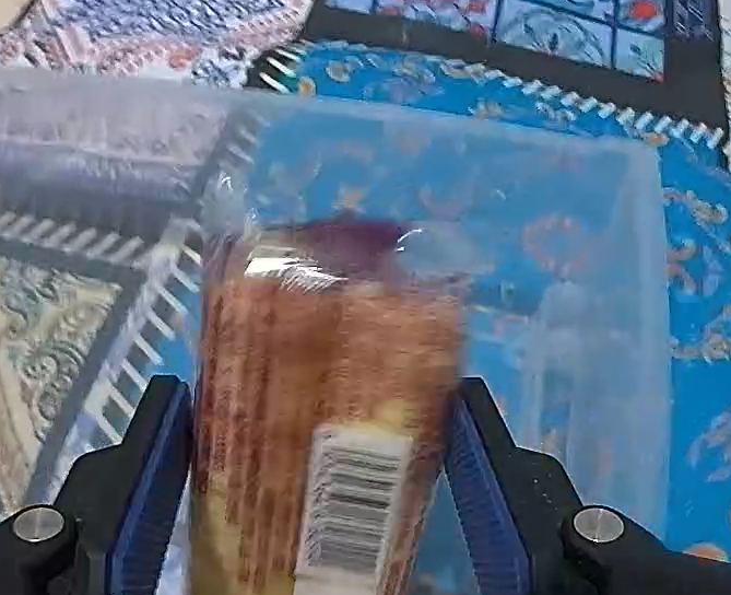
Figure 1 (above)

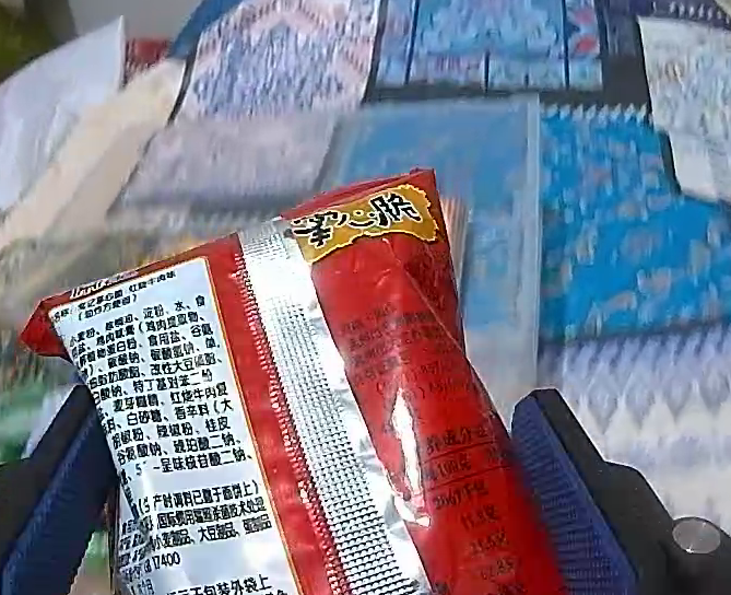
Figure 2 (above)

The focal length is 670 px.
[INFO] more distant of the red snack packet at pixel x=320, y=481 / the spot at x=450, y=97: the spot at x=450, y=97
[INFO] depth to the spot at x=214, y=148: 49 cm
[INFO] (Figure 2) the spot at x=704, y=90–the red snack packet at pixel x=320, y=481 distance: 50 cm
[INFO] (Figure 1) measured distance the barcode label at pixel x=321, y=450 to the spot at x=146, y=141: 19 cm
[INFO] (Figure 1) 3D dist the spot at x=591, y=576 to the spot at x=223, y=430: 6 cm
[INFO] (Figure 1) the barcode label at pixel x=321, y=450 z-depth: 11 cm
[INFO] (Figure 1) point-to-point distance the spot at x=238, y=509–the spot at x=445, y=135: 10 cm
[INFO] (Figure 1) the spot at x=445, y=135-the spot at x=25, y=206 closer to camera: the spot at x=445, y=135
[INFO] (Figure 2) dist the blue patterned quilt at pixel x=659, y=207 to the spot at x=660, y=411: 14 cm
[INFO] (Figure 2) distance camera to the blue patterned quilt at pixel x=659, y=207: 36 cm
